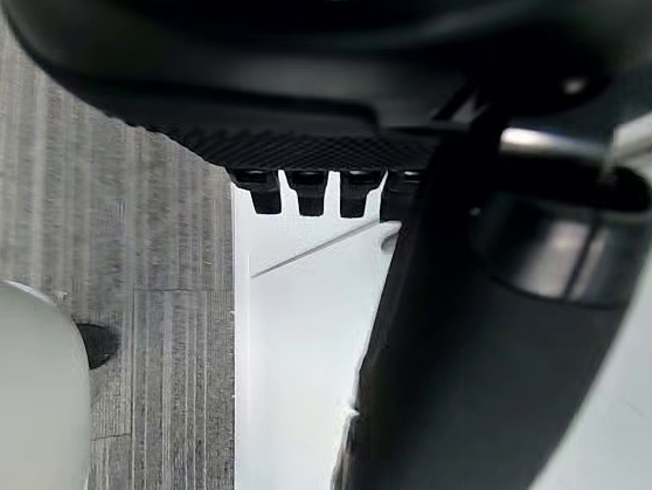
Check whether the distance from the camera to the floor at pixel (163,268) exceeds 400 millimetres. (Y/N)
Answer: Y
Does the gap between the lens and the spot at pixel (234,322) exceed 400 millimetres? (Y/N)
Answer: Y
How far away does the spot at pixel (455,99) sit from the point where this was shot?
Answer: 50 millimetres
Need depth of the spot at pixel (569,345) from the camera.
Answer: 42 millimetres
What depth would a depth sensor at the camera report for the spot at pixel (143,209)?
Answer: 575 millimetres
